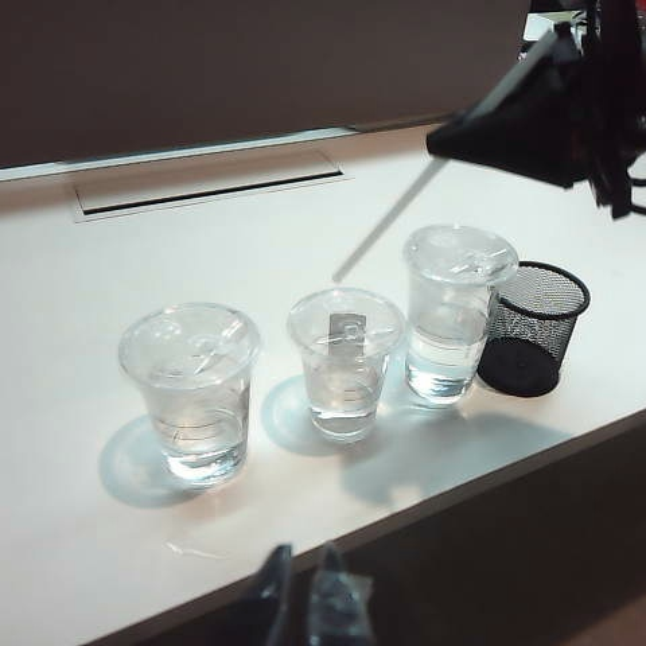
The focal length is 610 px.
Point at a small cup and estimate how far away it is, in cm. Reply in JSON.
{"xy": [345, 329], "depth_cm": 48.6}
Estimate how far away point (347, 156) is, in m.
1.003
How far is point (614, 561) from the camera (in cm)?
126.8
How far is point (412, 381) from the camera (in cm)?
57.4
